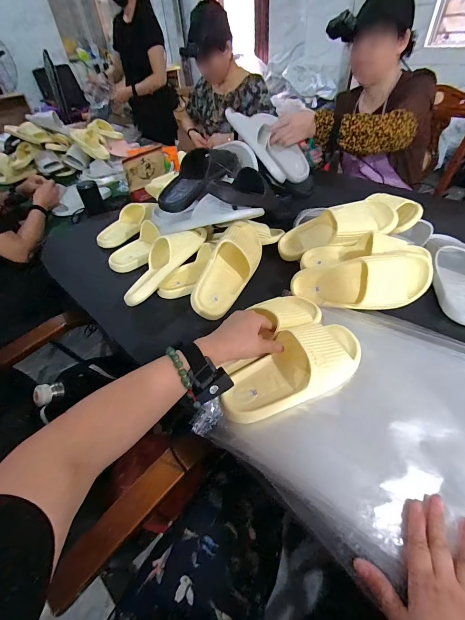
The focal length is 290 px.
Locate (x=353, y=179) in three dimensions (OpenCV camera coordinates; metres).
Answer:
(0.469, -0.504, 1.111)

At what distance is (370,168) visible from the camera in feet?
3.53

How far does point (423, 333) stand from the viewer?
0.50 meters

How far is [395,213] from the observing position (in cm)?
61.4

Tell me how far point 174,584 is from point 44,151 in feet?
5.90

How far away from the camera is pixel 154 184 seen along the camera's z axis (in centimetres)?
94.1

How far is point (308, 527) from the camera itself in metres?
0.36

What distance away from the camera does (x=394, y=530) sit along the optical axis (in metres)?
0.33

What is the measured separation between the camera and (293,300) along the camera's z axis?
22.65 inches

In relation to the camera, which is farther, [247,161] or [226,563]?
[247,161]

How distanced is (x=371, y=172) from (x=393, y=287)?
2.519 ft

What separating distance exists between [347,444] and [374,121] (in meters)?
0.86

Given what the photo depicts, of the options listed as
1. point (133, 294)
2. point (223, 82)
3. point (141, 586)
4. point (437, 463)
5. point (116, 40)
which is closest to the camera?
point (437, 463)

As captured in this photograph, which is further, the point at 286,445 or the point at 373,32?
the point at 373,32

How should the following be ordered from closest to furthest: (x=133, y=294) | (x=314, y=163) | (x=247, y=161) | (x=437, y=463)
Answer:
(x=437, y=463) < (x=133, y=294) < (x=247, y=161) < (x=314, y=163)

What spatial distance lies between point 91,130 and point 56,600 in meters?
1.75

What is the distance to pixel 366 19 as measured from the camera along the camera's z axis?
86.5 cm

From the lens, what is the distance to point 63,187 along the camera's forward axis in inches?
47.34

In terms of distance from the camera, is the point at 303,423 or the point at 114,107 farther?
the point at 114,107

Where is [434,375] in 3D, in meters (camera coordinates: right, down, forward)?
(0.314, 0.103, 0.448)

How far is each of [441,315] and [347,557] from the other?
45.7cm

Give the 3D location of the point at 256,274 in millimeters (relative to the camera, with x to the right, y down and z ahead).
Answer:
(55, -83, 672)
